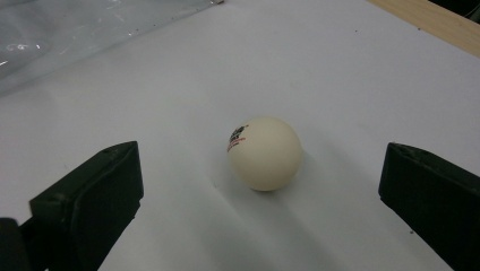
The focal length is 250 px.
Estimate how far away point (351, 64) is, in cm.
19.5
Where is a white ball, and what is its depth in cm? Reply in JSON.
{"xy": [264, 149], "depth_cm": 11.5}
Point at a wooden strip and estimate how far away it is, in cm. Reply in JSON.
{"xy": [445, 25], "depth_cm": 25.5}
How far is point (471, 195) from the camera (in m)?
0.06
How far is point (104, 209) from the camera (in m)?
0.07
